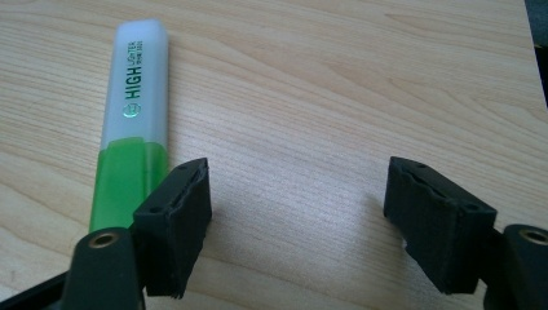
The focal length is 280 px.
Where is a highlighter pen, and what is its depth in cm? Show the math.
Position in the image: (132, 162)
Edge pixels: (103, 122), (166, 130)
Size in the image = sqrt((166 - 103)^2 + (130 - 122)^2) = 64 px
Actual size: about 2.5 cm
Distance from the camera = focal length * actual size / size in the image = 280 * 2.5 / 64 = 10.9 cm
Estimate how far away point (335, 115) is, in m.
0.132
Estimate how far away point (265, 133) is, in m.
0.128
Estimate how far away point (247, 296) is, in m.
0.095
